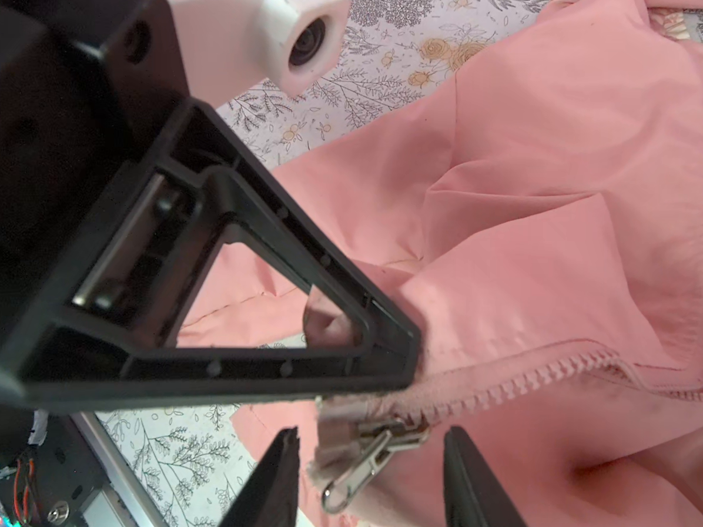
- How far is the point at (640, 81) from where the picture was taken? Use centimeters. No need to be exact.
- 28 centimeters
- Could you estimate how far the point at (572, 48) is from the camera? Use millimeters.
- 295 millimeters
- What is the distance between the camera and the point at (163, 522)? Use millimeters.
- 328 millimeters
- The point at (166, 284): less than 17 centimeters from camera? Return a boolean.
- True
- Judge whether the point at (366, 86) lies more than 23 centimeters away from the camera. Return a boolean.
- True
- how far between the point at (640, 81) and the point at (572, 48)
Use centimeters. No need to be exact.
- 6 centimeters
